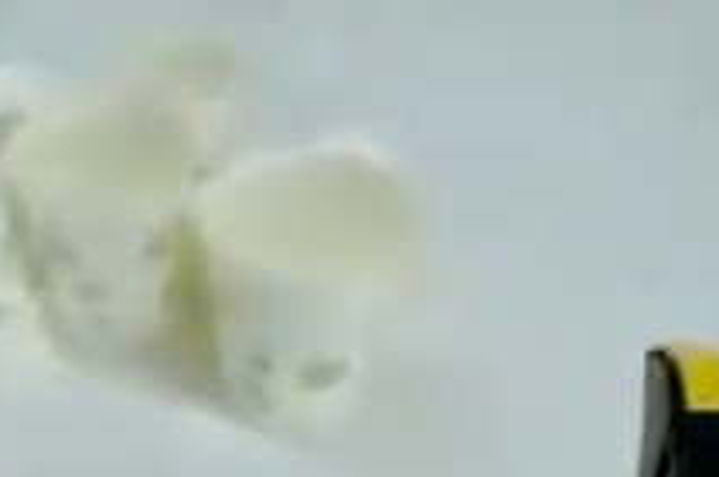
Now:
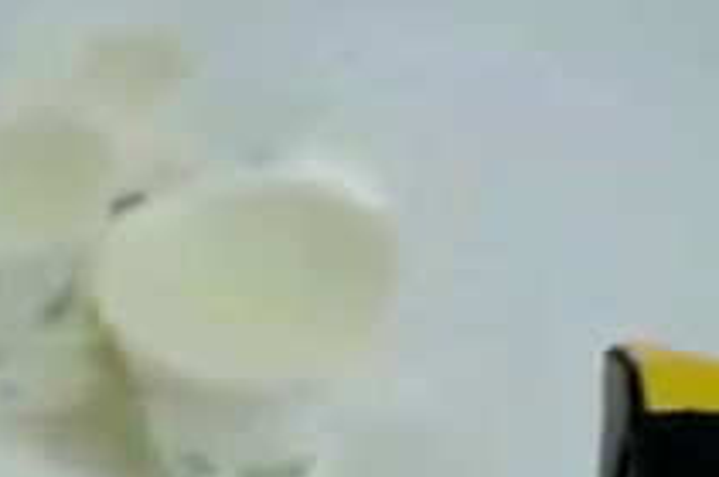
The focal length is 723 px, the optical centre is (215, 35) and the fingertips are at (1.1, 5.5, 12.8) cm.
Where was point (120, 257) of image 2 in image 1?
[209, 205]
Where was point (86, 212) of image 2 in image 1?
[176, 176]
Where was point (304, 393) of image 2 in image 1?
[354, 310]
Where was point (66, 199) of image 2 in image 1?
[157, 166]
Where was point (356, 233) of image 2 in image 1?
[393, 194]
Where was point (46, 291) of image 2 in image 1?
[146, 235]
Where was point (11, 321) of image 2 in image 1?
[115, 260]
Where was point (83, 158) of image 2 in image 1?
[168, 138]
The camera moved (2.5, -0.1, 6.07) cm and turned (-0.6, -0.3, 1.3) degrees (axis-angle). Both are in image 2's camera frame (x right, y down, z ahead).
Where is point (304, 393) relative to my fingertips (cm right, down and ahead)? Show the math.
In image 1: (354, 310)
Lens distortion: too large to triangulate
Depth by eye ≈ 14.1 cm
Right of the camera ≈ 1.9 cm
Down from the camera ≈ 7.7 cm
Offset = (right, down, depth) − fingertips = (1.9, 7.7, 14.1) − (1.1, 5.5, 12.8) = (0.8, 2.2, 1.3) cm
Between the fingers? no
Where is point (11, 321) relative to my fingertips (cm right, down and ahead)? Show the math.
In image 1: (115, 260)
Lens distortion: too large to triangulate
Depth by eye ≈ 18.3 cm
Right of the camera ≈ -5.6 cm
Down from the camera ≈ 7.9 cm
Offset = (right, down, depth) − fingertips = (-5.6, 7.9, 18.3) − (1.1, 5.5, 12.8) = (-6.7, 2.4, 5.5) cm
Between the fingers? no
